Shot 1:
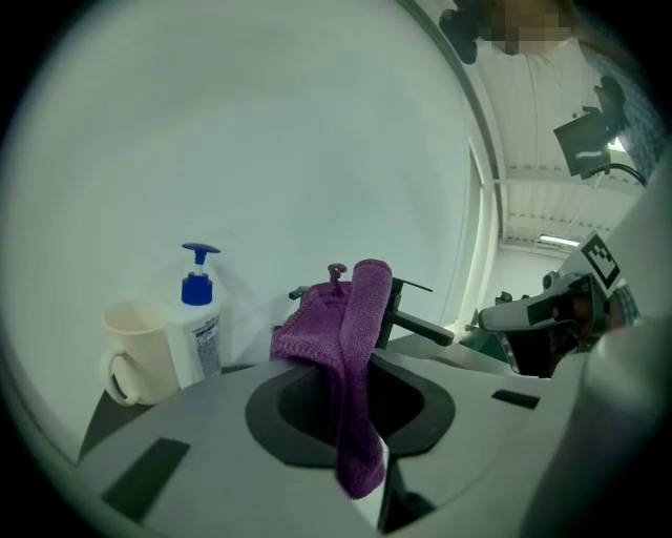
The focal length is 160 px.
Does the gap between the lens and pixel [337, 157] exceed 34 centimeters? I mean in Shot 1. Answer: no
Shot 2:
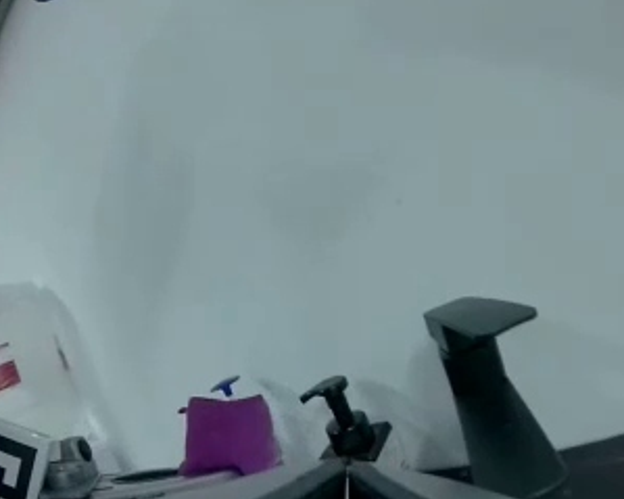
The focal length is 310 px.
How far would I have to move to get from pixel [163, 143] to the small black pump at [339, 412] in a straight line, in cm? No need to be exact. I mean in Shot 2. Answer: 43
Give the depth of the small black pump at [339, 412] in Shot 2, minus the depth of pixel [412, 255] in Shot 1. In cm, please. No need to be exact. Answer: -13
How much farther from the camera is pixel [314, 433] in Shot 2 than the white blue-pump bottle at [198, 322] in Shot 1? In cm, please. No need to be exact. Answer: 24
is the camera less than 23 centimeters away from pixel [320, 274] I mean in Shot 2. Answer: no
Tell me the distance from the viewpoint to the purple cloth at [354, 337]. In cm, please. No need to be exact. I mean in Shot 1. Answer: 8
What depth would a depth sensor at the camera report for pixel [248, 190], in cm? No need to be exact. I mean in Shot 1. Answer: 17
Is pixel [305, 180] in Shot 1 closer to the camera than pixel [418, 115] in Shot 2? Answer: yes
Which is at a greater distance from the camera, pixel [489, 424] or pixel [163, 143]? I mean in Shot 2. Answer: pixel [163, 143]
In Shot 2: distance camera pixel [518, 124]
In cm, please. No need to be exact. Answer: 23
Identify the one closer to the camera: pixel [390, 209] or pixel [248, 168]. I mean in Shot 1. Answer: pixel [248, 168]
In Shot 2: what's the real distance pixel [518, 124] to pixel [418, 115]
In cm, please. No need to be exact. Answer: 9
